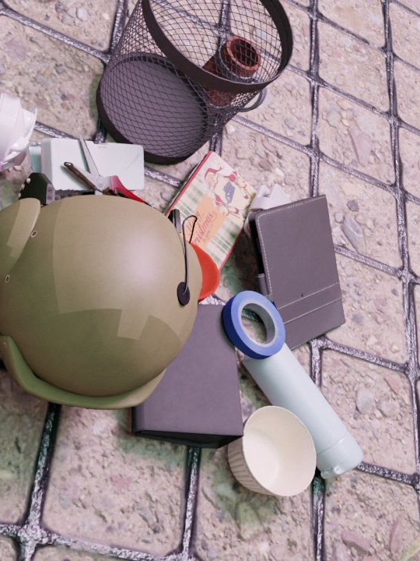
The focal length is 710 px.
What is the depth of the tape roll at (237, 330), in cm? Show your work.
Edge pixels: (253, 291), (253, 358)
True size ≈ 8.9 cm
Size in the image = 358 − 291 = 67 px
Distance from the camera = focal length × true size ÷ size in the image = 710 × 8.9 ÷ 67 = 94.3 cm
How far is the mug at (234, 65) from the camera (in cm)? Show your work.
Edge pixels: (254, 44), (208, 100)
True size ≈ 11.7 cm
Size in the image = √((254 − 208)² + (100 − 44)²) = 72 px
Distance from the camera = focal length × true size ÷ size in the image = 710 × 11.7 ÷ 72 = 115.4 cm
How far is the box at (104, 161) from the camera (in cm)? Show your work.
Edge pixels: (30, 165), (143, 165)
True size ≈ 15.2 cm
Size in the image = 143 − 30 = 113 px
Distance from the camera = focal length × true size ÷ size in the image = 710 × 15.2 ÷ 113 = 95.5 cm
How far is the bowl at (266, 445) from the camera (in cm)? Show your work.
Edge pixels: (272, 405), (272, 495)
True size ≈ 11.8 cm
Size in the image = 495 − 405 = 90 px
Distance from the camera = focal length × true size ÷ size in the image = 710 × 11.8 ÷ 90 = 93.1 cm
